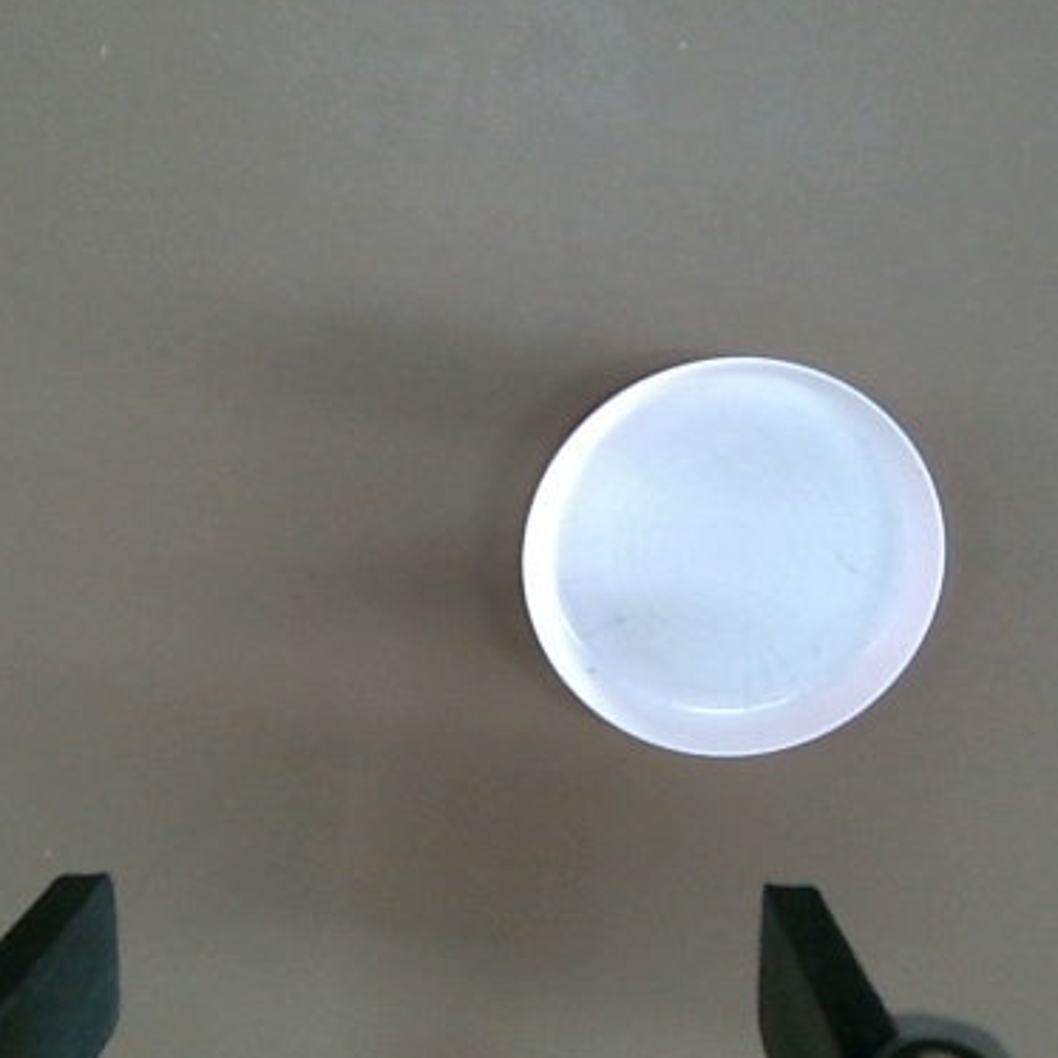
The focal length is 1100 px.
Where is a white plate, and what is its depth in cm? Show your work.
Location: (730, 563)
Endpoints: (587, 703), (881, 408)
Span in the image = sqrt((881 - 587)^2 + (703 - 408)^2) = 416 px
Physical span ≈ 18.6 cm
Distance = focal length * physical span / span in the image = 1100 * 18.6 / 416 = 49.2 cm
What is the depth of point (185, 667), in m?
0.532
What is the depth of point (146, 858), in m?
0.560
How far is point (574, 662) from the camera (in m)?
0.510
